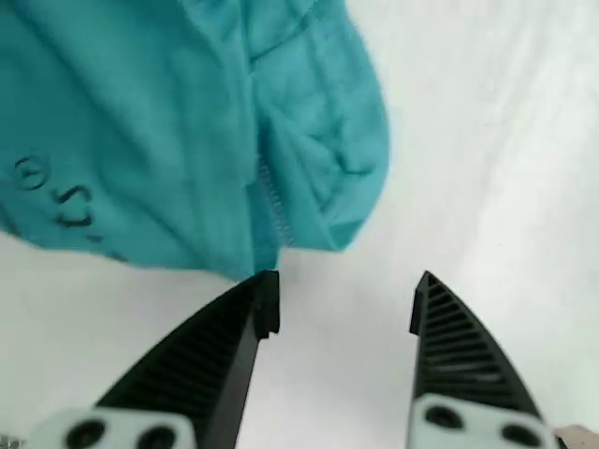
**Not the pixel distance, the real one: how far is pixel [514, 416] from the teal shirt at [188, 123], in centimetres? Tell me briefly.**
roughly 11.1 cm

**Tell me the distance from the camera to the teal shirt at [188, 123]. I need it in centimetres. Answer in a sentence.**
I'd say 12.9 cm.

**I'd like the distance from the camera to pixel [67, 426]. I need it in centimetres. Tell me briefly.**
Maybe 7.1 cm.

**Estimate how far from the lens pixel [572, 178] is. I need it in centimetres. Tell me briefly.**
Around 15.0 cm.

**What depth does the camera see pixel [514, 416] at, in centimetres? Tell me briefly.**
Estimated at 7.5 cm.

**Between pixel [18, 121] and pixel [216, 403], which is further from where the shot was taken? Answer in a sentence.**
Pixel [18, 121] is farther.

